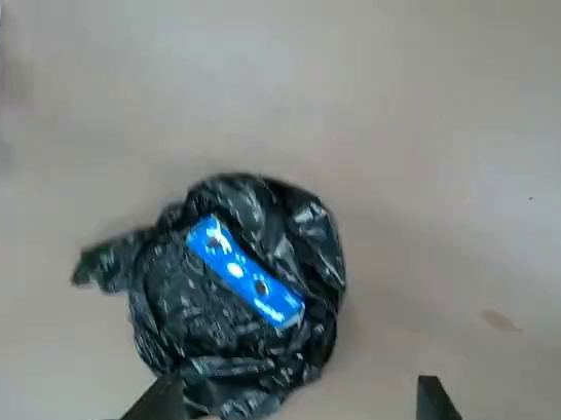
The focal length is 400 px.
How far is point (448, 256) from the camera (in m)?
0.59
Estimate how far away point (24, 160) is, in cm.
56.4
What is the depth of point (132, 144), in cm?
55.5
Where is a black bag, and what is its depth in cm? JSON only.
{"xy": [233, 299], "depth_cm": 60.7}
